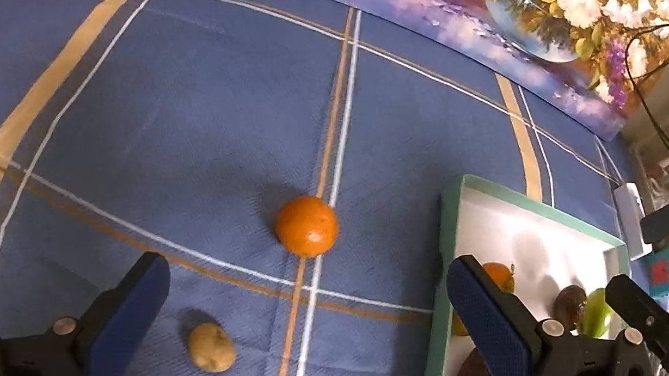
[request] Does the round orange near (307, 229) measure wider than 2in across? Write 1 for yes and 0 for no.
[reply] 0
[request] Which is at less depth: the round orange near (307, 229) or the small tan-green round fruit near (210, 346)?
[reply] the small tan-green round fruit
